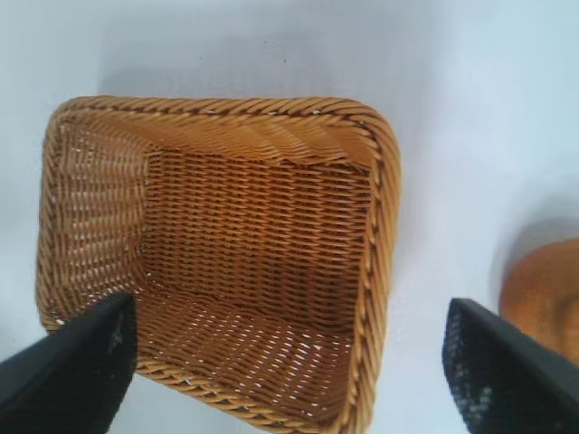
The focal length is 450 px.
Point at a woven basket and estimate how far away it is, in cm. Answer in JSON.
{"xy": [242, 214], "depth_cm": 35.6}
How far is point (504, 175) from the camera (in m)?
0.275
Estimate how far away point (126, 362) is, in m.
0.111
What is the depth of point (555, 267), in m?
0.234
